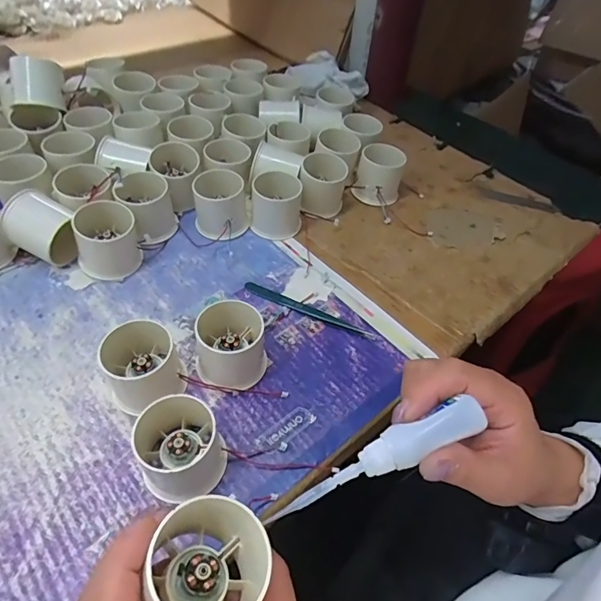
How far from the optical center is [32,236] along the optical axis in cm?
38.8

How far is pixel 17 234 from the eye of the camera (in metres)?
0.388

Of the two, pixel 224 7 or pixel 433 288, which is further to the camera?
pixel 224 7

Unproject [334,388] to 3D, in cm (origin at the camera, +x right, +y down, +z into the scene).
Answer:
(2.8, 7.1, 35.3)

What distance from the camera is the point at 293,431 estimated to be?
0.328m

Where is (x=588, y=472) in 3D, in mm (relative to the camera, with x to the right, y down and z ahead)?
(178, 106, 272)

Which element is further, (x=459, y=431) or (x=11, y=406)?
(x=11, y=406)

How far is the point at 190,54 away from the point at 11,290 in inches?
20.50

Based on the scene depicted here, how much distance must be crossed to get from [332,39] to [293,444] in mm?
615

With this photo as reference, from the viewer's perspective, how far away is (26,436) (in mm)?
311

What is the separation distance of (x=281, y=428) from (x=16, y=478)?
0.181 metres

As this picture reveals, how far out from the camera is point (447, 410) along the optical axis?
0.221 m

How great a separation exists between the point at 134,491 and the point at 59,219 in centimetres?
24.5

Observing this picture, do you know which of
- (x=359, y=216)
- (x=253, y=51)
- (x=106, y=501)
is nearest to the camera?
(x=106, y=501)

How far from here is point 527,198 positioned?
1.798 feet

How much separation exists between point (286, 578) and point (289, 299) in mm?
238

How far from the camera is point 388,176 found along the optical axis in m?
0.535

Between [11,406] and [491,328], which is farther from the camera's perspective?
[491,328]

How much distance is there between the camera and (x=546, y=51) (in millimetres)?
2344

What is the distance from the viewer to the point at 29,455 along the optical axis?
30.3cm

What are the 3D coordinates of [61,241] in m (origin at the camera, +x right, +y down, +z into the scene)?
(-0.215, -0.053, 0.396)

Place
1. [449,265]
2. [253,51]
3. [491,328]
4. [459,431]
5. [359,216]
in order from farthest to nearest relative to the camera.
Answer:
[253,51] > [359,216] > [449,265] > [491,328] > [459,431]

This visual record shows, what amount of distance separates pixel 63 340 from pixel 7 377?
0.047 metres
